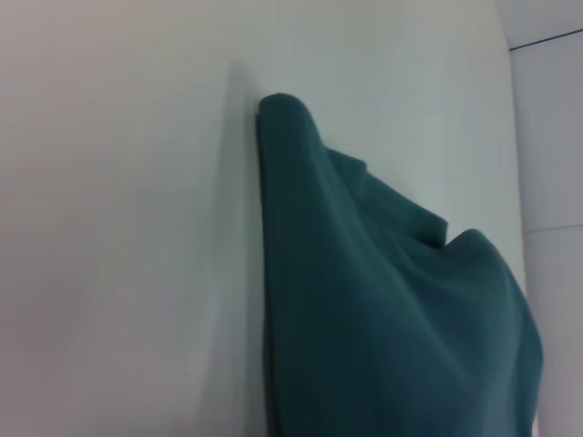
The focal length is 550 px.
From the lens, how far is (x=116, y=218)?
0.155m

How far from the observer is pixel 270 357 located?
21.1 centimetres

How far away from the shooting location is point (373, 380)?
18.9 centimetres

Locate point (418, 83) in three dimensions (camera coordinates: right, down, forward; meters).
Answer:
(0.114, -0.120, 0.479)

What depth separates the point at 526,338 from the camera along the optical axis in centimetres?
34.7

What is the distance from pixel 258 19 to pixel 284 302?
130mm

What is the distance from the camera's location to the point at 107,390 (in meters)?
0.143

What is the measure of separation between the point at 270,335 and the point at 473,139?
0.519 m

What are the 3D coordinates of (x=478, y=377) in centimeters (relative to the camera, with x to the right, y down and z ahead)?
(7.6, 6.1, 22.2)

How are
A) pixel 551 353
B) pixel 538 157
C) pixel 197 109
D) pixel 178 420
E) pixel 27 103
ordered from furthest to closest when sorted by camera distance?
1. pixel 538 157
2. pixel 551 353
3. pixel 197 109
4. pixel 178 420
5. pixel 27 103

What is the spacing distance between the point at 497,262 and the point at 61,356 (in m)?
0.258

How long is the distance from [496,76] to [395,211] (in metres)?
0.683

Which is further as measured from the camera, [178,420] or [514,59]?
[514,59]

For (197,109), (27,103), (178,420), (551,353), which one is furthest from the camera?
(551,353)

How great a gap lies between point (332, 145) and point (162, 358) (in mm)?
174

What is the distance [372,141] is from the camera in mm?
358

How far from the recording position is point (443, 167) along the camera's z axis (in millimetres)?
512

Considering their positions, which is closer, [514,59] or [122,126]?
[122,126]

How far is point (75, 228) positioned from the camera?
143 millimetres

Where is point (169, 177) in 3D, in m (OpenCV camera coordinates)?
(-0.037, -0.015, 0.178)

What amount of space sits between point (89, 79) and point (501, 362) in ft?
0.673

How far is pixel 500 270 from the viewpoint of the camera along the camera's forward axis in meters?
0.313
